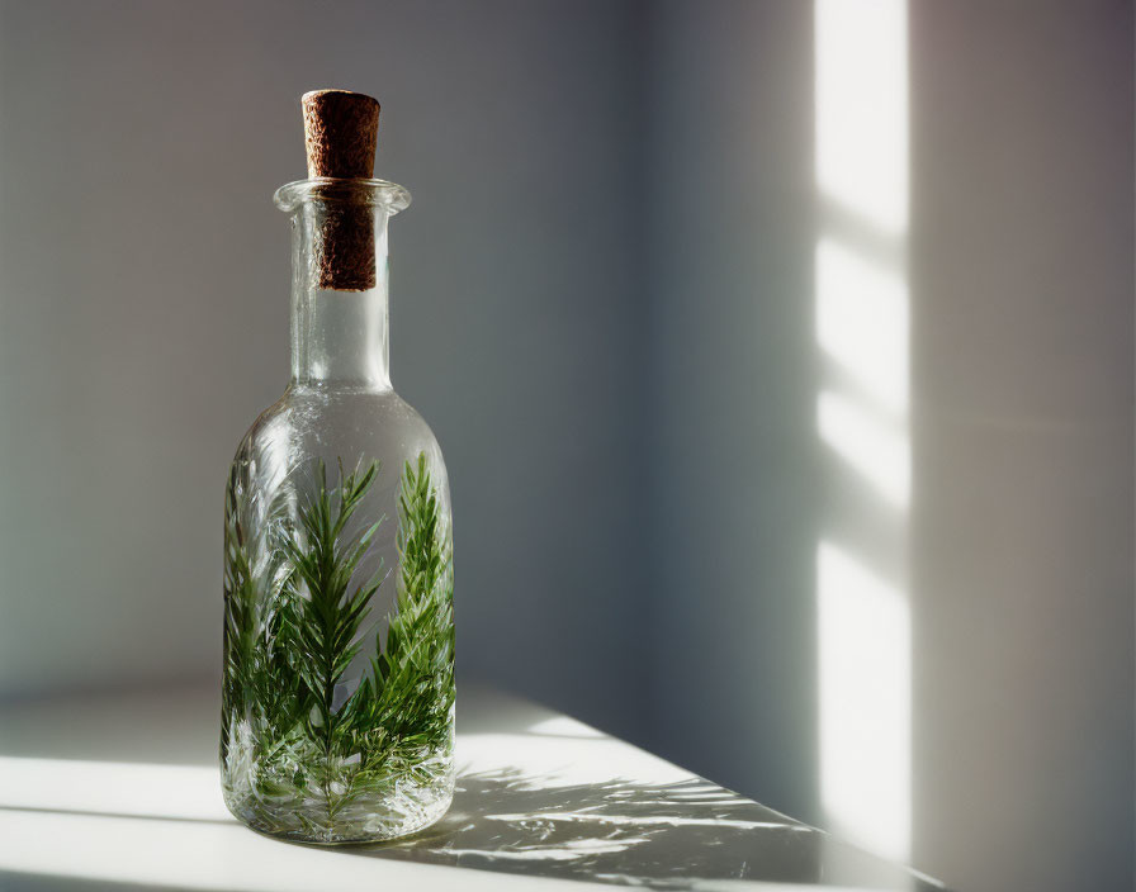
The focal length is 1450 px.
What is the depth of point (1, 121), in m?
0.625
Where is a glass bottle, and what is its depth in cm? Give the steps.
Position in the image: (337, 559)
Opposite edges: (337, 179), (337, 838)
Size in the image = 838 - 179 = 659 px
Physical size ≈ 19.8 cm
Distance = focal length * physical size / size in the image = 1450 * 19.8 / 659 = 43.6 cm
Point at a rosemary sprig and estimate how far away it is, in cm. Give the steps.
Position in the image: (326, 639)
Opposite edges: (308, 831), (341, 464)
Size in the image = sqrt((341 - 308)^2 + (831 - 464)^2) = 368 px
Physical size ≈ 11.0 cm
Distance = focal length * physical size / size in the image = 1450 * 11.0 / 368 = 43.3 cm
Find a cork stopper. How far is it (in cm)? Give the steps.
Position in the image: (344, 159)
Opposite edges: (339, 90), (349, 290)
Size in the image = sqrt((349 - 339)^2 + (290 - 90)^2) = 200 px
Physical size ≈ 6.1 cm
Distance = focal length * physical size / size in the image = 1450 * 6.1 / 200 = 44.2 cm
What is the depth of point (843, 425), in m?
0.574
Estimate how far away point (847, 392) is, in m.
0.572
